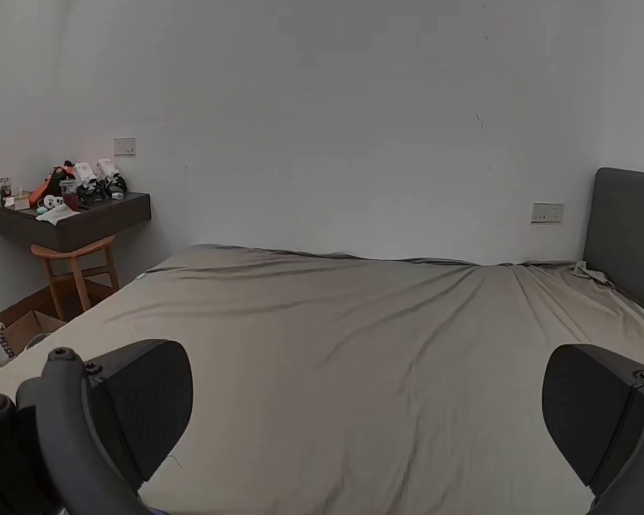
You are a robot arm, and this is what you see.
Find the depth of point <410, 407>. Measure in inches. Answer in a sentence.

Seen from the camera, point <410, 407> lies at a depth of 24.0 inches.

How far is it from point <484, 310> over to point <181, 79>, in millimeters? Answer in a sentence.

As the crow flies, point <484, 310> to point <181, 79> is 1633 millimeters.

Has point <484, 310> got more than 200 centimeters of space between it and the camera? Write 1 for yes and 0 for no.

0

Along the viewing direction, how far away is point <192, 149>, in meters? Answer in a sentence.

The depth of point <192, 149> is 1.382 meters.

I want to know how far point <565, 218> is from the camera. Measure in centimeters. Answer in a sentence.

Point <565, 218> is at a depth of 118.7 centimeters.

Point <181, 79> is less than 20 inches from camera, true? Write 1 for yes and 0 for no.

0

